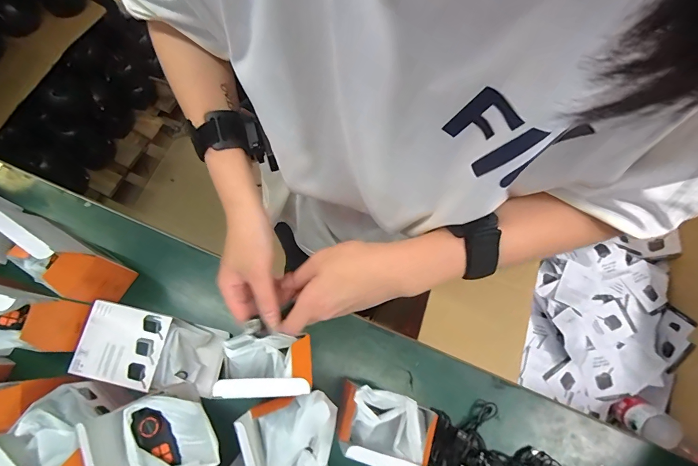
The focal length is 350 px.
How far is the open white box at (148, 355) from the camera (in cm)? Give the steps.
Edge pixels: (80, 335), (221, 370)
Physical size ≈ 20.3 cm
Size in pixels = sqrt((221 - 80)^2 + (370 - 335)^2) = 145 px
Distance from the camera = focal length * physical size / size in pixels = 350 * 20.3 / 145 = 49.0 cm
